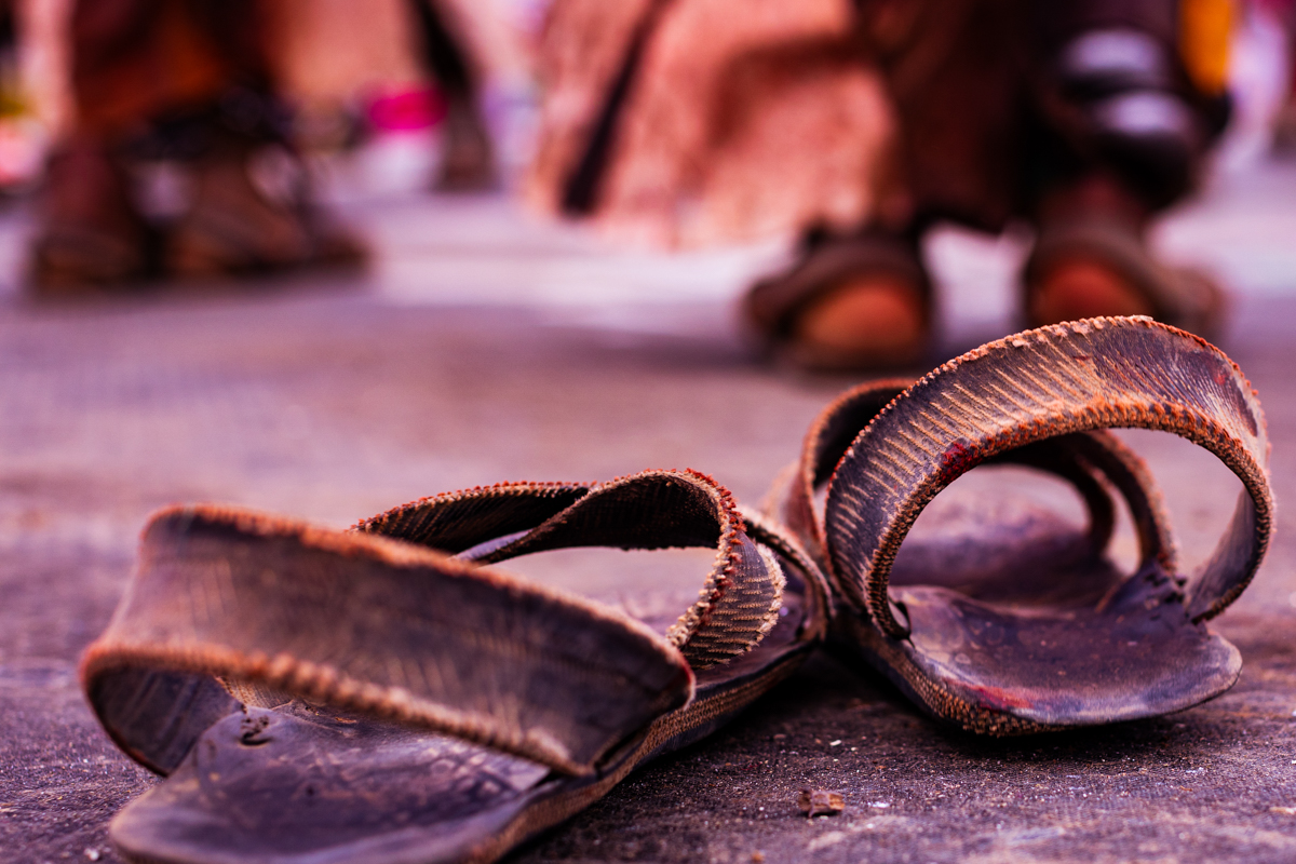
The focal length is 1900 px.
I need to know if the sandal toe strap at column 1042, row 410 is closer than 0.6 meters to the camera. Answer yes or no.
Yes

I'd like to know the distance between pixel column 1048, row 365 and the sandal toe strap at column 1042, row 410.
My estimate is 1.1 centimeters.

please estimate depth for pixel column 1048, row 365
It's about 42.5 centimeters away.

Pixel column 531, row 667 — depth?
Roughly 39.2 centimeters.

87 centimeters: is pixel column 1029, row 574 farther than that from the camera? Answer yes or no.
No

